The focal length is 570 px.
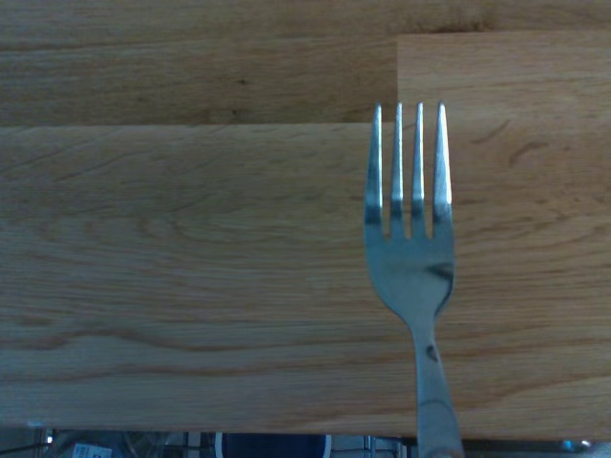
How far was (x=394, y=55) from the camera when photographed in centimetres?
30.2

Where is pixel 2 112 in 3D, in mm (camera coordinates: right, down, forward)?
(-166, -64, 308)

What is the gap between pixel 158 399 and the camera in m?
0.260

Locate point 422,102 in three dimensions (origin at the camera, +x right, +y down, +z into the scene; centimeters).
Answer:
(5.5, -6.6, 29.2)

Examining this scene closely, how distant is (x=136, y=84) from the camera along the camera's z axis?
308mm

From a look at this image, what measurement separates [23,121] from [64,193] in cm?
4.9

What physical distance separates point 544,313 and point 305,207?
0.395 feet

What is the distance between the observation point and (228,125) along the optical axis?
11.71 inches

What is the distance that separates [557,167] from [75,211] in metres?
0.238

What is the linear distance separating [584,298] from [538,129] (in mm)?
85

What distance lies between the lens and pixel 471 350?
25.8 cm

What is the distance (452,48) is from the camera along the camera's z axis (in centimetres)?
30.0

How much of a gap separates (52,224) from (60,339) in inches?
2.28

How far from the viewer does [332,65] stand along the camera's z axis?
0.994 ft

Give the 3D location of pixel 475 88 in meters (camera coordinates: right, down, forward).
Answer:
(0.083, -0.073, 0.293)

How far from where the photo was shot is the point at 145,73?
1.016 ft

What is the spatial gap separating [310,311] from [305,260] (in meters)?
0.025

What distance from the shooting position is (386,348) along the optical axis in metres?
0.259
